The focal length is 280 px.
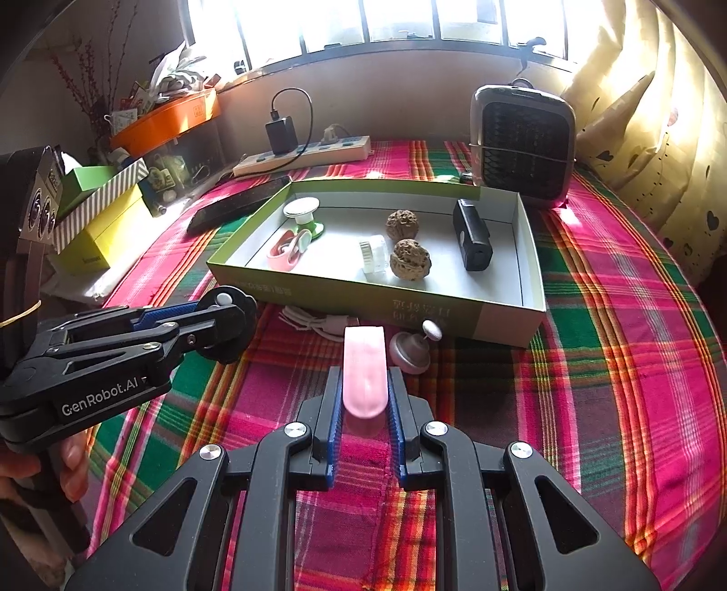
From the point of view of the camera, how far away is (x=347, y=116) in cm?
49.3

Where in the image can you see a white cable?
(314, 322)

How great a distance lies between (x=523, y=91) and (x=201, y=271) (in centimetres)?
38.4

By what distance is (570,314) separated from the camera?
16.2 cm

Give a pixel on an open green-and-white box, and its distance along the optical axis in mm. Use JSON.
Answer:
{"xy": [528, 255], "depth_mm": 174}

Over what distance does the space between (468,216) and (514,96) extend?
0.484 feet

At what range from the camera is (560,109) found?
168mm

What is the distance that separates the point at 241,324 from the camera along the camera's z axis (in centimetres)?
14.7

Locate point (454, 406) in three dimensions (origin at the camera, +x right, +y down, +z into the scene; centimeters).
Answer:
(5.0, 5.5, 13.8)

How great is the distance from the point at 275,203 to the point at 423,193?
0.151 metres

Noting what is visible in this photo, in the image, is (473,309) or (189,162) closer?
(473,309)

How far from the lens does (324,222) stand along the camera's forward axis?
0.277m

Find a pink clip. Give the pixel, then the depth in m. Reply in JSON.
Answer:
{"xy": [365, 376], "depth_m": 0.108}

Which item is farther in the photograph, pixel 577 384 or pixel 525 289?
pixel 525 289

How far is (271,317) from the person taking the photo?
200 millimetres

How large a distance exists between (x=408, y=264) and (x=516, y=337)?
85 millimetres

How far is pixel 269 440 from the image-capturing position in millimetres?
73

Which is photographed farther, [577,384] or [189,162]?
[189,162]

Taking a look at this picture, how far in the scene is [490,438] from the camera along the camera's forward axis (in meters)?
0.122

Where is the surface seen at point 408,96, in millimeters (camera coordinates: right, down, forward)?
(94, -413, 437)
